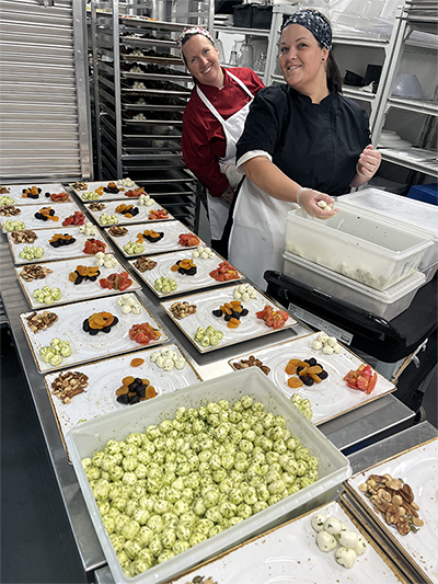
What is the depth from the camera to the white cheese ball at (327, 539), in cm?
81.7
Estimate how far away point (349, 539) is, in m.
0.806
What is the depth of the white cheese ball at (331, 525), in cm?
82.7
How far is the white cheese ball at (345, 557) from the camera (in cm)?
79.5
